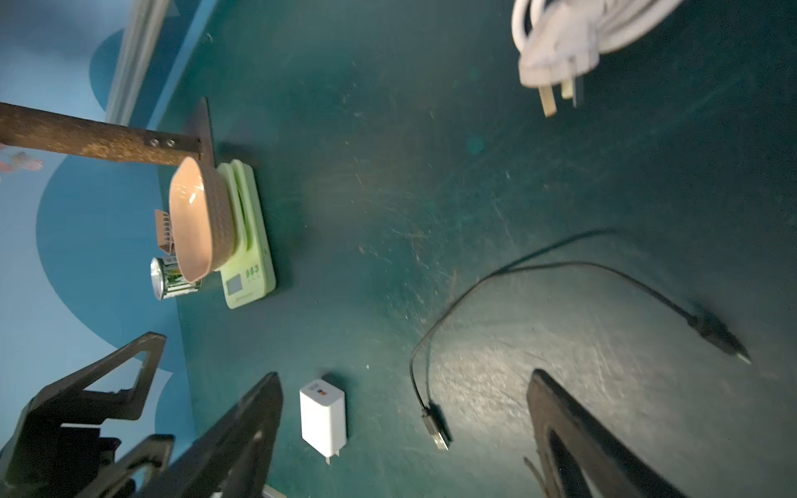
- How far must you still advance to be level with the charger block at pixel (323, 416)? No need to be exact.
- 0.12 m
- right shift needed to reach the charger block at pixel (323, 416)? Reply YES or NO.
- NO
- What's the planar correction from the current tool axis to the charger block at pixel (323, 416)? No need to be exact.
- 0.08 m to the left, then 0.20 m down
